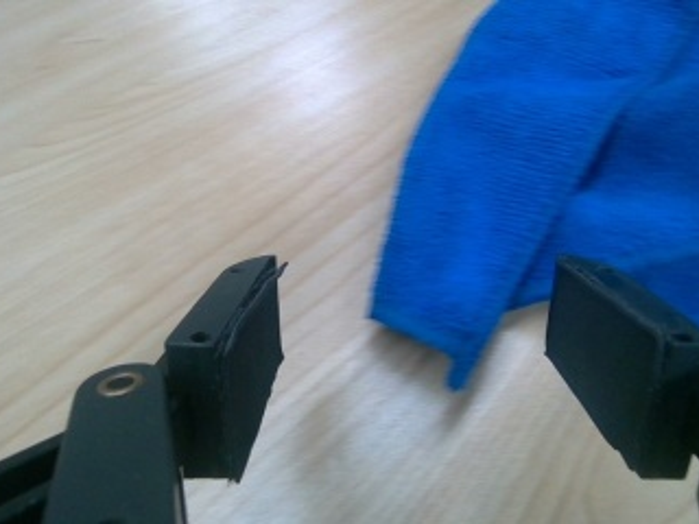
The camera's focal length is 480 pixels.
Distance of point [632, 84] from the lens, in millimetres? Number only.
152
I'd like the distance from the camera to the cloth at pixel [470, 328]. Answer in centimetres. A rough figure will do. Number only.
12
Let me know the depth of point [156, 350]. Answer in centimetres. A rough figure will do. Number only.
14
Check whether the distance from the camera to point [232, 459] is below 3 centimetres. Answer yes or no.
no
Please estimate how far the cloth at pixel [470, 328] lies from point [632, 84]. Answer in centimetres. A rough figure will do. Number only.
10
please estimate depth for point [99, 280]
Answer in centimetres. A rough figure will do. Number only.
16
